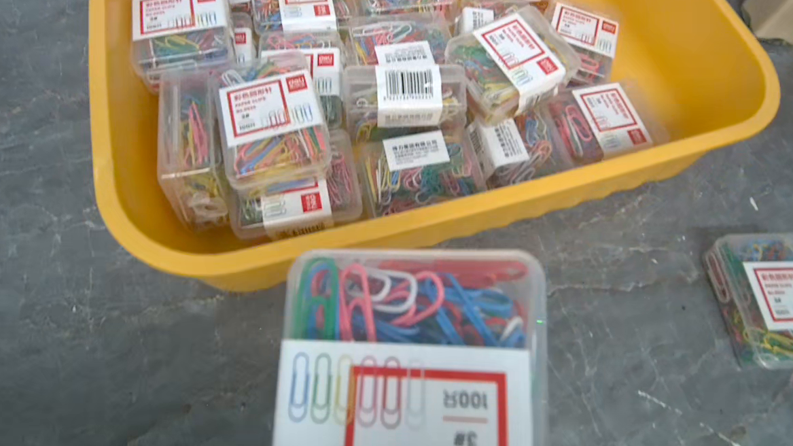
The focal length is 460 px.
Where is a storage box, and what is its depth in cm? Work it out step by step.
Location: (745, 62)
Edges: (90, 97), (754, 38)
Span in pixels = sqrt((754 - 90)**2 + (97 - 38)**2) = 667 px
Physical span ~ 35.4 cm
Depth = focal length * physical span / span in pixels = 460 * 35.4 / 667 = 24.4 cm
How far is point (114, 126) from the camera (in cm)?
20.4
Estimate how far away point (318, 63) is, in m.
0.281
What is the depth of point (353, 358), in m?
0.082
